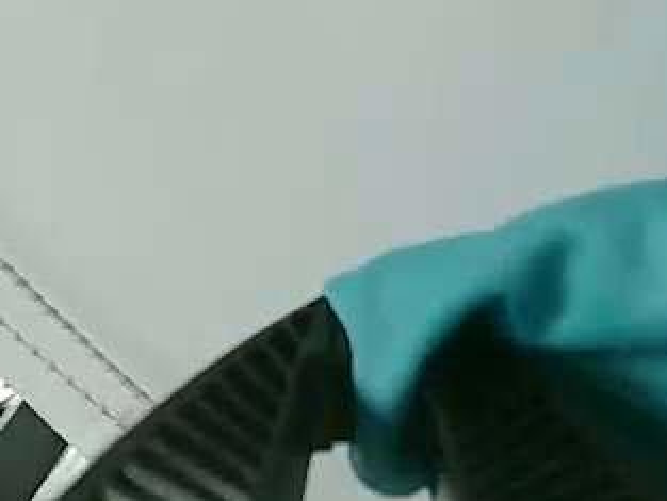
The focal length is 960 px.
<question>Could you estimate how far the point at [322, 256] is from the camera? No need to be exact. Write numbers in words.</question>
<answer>Twenty-five inches.</answer>
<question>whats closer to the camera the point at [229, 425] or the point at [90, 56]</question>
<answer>The point at [229, 425].</answer>
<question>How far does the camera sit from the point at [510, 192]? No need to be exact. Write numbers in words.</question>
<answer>Twenty-three inches.</answer>
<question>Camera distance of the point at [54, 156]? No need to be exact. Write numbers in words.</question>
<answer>Twenty-five inches.</answer>
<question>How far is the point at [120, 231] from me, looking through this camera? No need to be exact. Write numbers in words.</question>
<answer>Twenty-five inches.</answer>
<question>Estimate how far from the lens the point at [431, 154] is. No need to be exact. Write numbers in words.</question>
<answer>Twenty-three inches.</answer>
